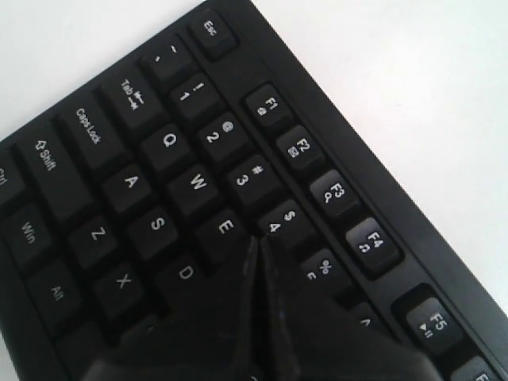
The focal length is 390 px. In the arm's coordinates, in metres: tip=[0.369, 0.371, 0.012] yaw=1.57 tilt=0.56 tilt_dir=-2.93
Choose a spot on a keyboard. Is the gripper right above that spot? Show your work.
Keyboard: pixel (205, 142)
Spot straight below the gripper: (260, 282)
Offset right in the image ≈ -0.021 m
Offset up in the image ≈ 0.048 m
Image right, in the arm's axes = (cos(yaw), sin(yaw)) = (cos(1.57), sin(1.57)) = (0.001, 1.000)
Image up, in the arm's axes = (-sin(yaw), cos(yaw)) = (-1.000, 0.001)
Move = offset right × image right + offset up × image up = -0.021 × (0.001, 1.000) + 0.048 × (-1.000, 0.001) = (-0.048, -0.021) m
New position = tip + move = (0.369, 0.371) + (-0.048, -0.021) = (0.321, 0.350) m
Distance to move = √((-0.048)² + (-0.021)²) = 0.052 m
Lined up (within 0.02 m)? 0.052 ≥ 0.02, so no
